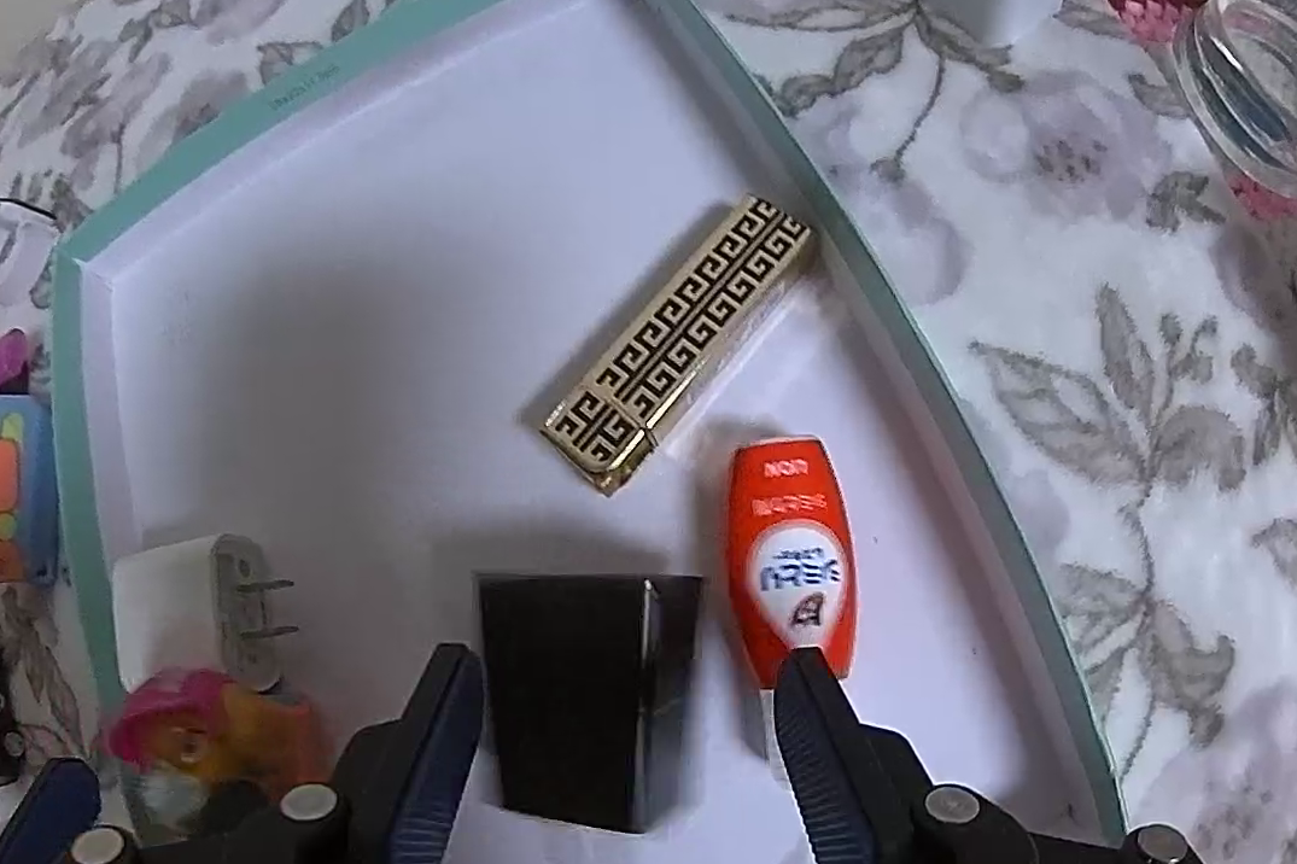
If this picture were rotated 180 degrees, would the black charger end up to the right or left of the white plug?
left
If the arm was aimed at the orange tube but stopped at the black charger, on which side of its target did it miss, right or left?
left
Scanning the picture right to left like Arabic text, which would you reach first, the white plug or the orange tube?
the orange tube
